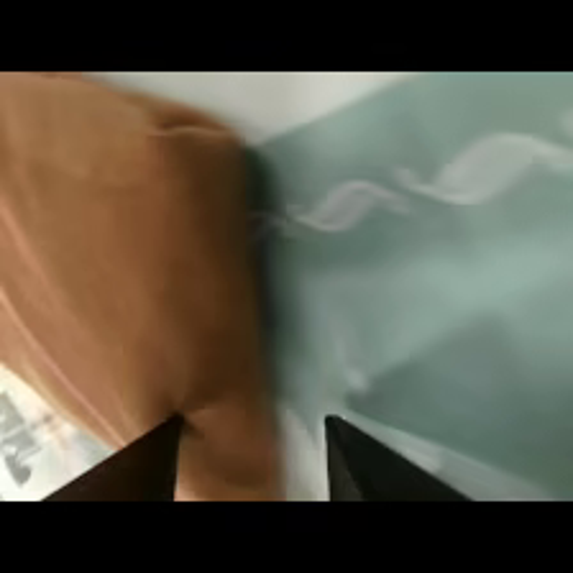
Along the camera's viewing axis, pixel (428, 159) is 4.6 inches out.
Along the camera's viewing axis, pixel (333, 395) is 7.0 inches out.
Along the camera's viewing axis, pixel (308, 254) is 6.2 inches out.
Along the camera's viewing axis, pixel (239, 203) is 6.5 inches out.
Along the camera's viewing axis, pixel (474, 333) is 5.0 inches out.
